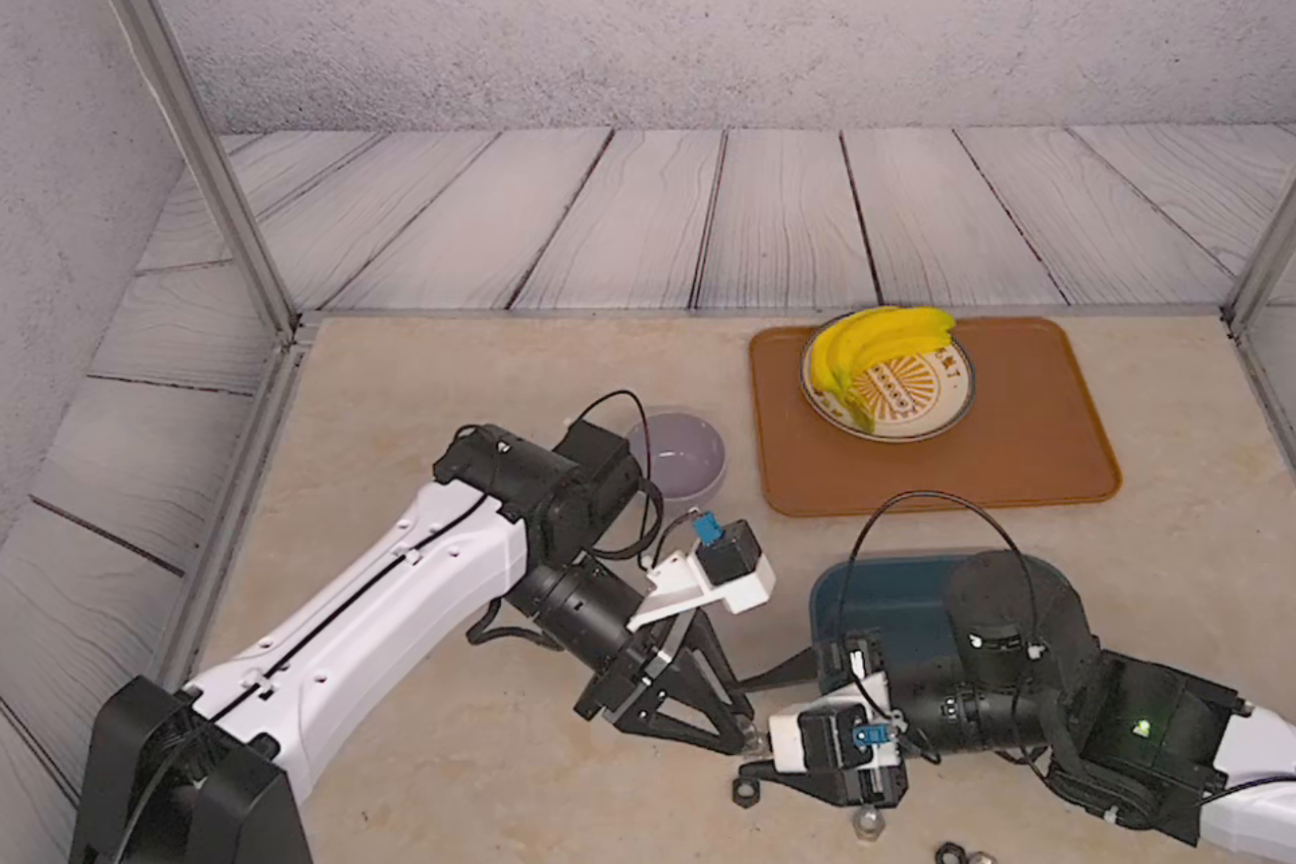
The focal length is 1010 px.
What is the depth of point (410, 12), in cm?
98.1
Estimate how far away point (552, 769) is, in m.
0.885
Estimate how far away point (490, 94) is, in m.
1.052
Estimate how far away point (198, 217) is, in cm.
110.2
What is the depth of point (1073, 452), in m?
1.104
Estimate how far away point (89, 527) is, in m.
0.891
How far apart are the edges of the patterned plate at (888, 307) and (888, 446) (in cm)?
15.9
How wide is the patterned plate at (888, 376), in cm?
20.5
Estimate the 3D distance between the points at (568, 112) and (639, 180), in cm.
10.8
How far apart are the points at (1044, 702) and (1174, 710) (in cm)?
6.9
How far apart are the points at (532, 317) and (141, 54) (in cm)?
49.0
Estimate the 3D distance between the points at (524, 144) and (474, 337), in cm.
26.1
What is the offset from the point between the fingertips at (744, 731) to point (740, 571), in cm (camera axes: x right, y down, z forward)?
-0.4, -11.1, -4.0
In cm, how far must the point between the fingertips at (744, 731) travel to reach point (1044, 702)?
20.0
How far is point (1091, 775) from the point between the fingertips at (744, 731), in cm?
21.6
